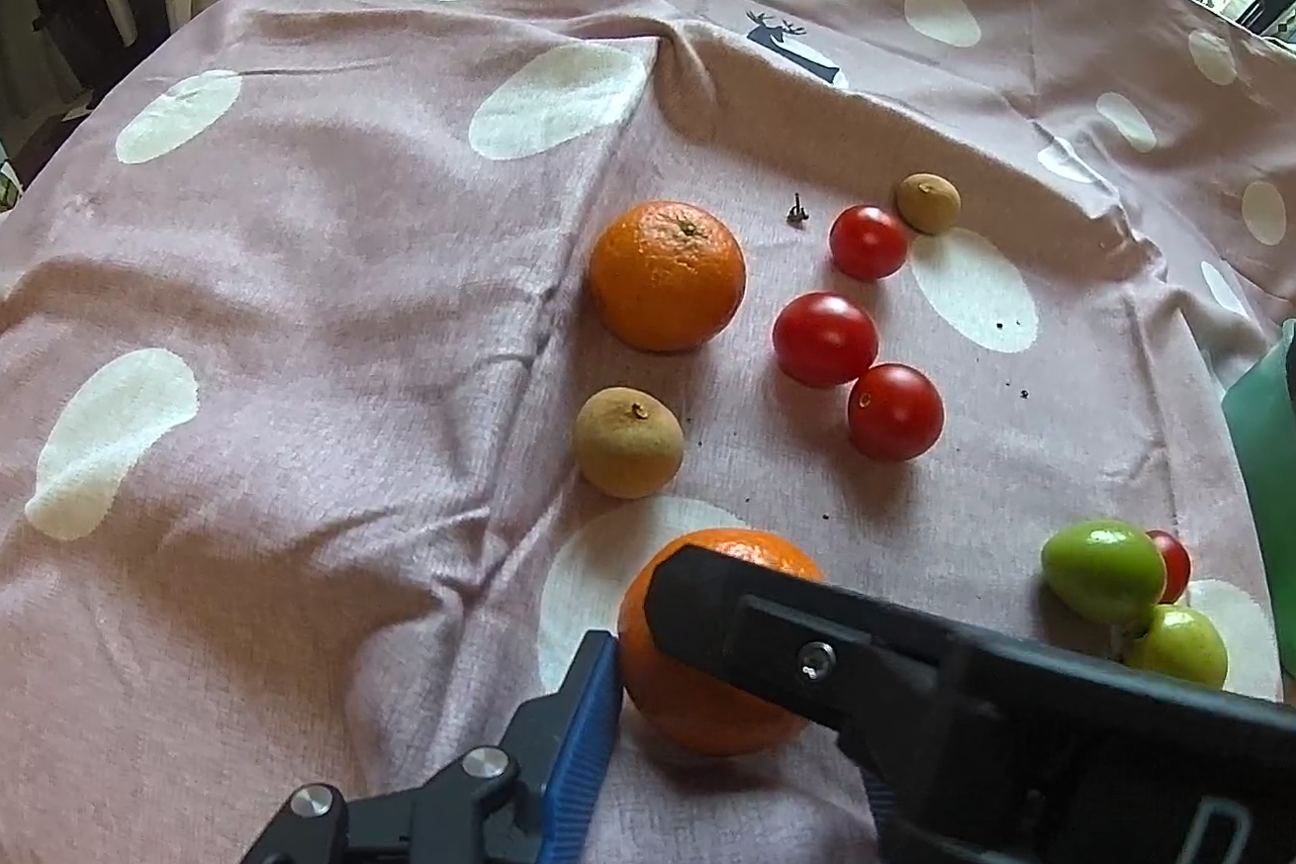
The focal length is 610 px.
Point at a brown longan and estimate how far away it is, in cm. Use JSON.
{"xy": [629, 443], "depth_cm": 12.9}
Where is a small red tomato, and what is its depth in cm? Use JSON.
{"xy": [1173, 564], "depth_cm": 17.1}
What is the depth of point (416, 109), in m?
0.17
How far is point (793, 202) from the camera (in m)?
0.21
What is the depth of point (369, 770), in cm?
8.6
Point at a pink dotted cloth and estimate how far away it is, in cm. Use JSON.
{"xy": [273, 325], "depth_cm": 13.0}
